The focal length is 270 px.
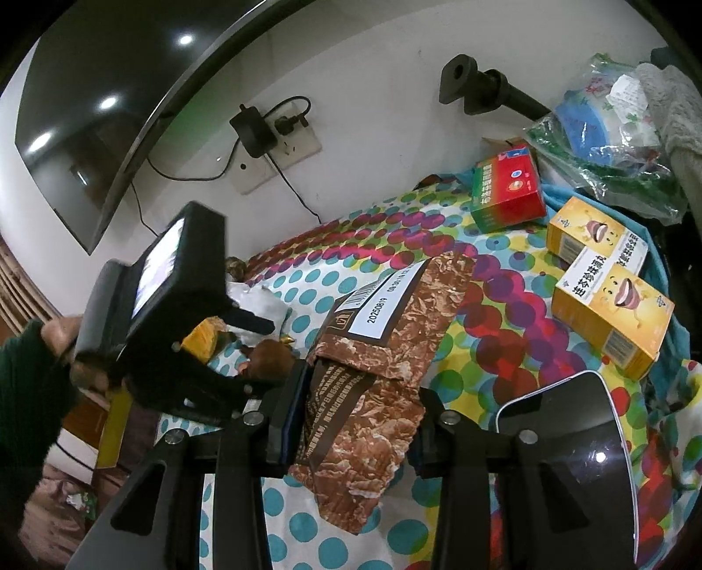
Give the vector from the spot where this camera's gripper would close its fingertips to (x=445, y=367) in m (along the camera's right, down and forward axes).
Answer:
(0.066, 0.012, 0.047)

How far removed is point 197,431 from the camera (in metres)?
0.26

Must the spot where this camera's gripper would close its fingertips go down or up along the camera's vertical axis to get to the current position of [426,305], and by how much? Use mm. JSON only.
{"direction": "up", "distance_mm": 33}

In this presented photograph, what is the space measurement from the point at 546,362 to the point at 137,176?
28.00 inches

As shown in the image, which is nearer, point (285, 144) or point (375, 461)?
point (375, 461)

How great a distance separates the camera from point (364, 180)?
1.248 feet

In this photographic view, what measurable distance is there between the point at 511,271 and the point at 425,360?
160 millimetres

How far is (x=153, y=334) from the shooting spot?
0.350ft

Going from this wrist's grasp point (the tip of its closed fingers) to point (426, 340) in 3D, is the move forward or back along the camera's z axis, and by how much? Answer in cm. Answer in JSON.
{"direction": "back", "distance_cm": 3.7}

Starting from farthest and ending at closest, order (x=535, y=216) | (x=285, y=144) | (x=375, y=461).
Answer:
1. (x=285, y=144)
2. (x=535, y=216)
3. (x=375, y=461)

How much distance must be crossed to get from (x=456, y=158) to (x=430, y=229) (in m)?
0.14

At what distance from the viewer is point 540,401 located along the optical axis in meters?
0.12

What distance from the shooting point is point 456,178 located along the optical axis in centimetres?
33.4

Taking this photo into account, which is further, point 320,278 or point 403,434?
point 320,278

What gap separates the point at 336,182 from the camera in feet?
1.28

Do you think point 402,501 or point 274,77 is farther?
point 274,77

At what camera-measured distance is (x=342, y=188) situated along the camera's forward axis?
39.7 centimetres

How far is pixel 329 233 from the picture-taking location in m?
0.41

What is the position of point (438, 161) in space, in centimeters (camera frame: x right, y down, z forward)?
(12.6, -19.4, 33.6)

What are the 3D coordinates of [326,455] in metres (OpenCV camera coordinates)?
(-0.008, 0.051, 0.077)

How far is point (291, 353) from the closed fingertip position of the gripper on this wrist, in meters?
0.15

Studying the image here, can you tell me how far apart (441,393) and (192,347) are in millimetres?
332

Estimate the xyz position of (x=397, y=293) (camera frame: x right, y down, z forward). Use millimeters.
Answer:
(19, -2, 108)

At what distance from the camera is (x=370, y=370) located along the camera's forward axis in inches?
3.43

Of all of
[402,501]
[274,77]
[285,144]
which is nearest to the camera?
[402,501]

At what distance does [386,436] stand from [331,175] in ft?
1.26

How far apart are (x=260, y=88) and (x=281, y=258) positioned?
0.918ft
